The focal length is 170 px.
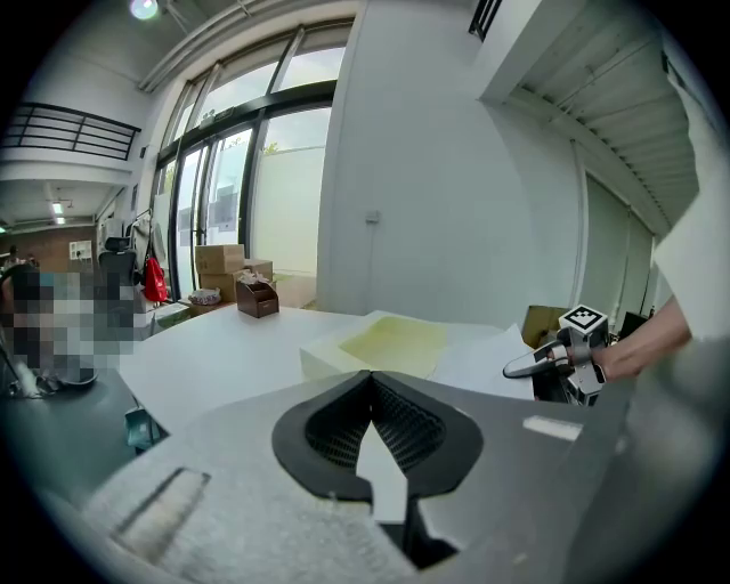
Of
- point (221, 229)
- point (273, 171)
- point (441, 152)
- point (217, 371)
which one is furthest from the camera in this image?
point (221, 229)

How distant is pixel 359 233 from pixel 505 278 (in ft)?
3.692

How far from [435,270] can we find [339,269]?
0.670 metres

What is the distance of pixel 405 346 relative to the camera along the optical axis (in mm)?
461

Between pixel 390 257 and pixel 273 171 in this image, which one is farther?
pixel 273 171

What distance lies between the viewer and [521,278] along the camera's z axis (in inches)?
41.80

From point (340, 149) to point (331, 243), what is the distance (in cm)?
70.2

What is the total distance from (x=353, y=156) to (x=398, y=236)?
2.190 feet

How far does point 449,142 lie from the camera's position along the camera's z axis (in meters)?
0.937

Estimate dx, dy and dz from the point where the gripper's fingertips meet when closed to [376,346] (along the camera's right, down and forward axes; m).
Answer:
(0.019, 0.101, 0.341)

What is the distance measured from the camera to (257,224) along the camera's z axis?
1.568 m

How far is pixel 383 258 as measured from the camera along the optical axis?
1.162 meters

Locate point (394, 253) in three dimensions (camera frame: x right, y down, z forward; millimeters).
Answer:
(184, -241, 1147)

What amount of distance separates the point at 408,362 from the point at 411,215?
984 mm

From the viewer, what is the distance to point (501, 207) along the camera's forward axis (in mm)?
985

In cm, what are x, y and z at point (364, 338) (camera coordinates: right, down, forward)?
(-0.6, 12.3, 42.3)

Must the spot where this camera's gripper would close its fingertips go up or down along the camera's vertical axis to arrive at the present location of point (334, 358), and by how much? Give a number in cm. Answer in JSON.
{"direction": "down", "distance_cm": 7.3}

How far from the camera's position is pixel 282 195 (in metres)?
1.471

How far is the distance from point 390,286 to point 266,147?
197.4cm

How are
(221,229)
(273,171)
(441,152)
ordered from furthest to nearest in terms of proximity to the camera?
1. (221,229)
2. (273,171)
3. (441,152)

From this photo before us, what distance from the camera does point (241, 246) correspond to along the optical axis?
3.376 feet

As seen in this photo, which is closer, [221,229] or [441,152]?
[441,152]

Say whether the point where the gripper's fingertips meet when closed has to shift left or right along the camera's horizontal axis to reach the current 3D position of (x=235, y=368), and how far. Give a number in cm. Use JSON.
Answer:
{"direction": "left", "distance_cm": 29.2}

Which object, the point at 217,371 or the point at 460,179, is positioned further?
the point at 460,179

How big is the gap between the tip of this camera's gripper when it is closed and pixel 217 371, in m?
0.386

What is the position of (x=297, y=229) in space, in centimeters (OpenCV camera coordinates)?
(-65.8, -56.1, 151.4)

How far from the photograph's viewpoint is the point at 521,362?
0.710 ft
